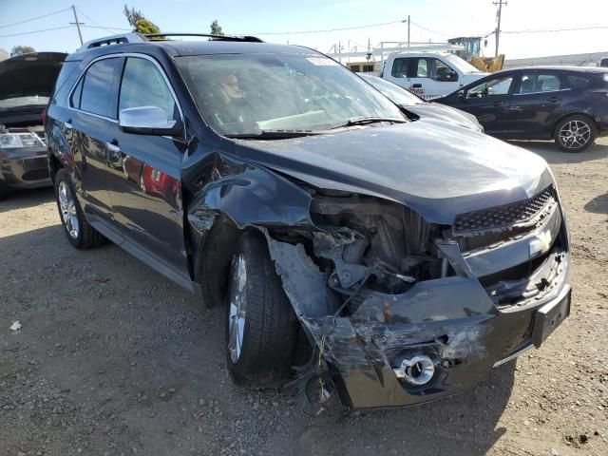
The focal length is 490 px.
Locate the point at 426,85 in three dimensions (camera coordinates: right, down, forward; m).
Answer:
(3.34, -3.88, 13.45)

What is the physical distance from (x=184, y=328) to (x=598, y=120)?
861 centimetres

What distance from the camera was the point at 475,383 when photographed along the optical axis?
6.87 feet

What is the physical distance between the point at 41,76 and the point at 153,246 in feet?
18.6

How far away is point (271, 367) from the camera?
244cm

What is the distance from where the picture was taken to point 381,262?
2107 millimetres

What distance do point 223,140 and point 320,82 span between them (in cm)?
120

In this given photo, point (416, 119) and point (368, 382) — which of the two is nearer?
point (368, 382)

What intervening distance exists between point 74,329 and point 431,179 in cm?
275

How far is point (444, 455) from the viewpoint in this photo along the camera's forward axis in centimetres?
224

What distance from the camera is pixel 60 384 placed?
2916mm

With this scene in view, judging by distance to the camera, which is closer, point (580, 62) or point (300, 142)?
point (300, 142)

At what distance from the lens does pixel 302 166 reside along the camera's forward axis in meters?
2.32

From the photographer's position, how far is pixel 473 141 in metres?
2.93

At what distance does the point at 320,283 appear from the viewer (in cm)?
220

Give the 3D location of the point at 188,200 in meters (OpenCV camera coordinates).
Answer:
(-0.67, -0.16, 2.85)

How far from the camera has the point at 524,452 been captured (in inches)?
87.4

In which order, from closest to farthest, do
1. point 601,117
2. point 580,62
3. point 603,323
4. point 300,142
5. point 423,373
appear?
point 423,373
point 300,142
point 603,323
point 601,117
point 580,62

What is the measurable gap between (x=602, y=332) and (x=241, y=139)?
2.50 meters

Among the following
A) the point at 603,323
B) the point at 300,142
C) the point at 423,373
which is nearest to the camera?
the point at 423,373

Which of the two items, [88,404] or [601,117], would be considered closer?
[88,404]

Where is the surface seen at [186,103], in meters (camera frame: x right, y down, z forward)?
(-0.71, -0.75, 2.96)

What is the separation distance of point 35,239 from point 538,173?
17.2 ft
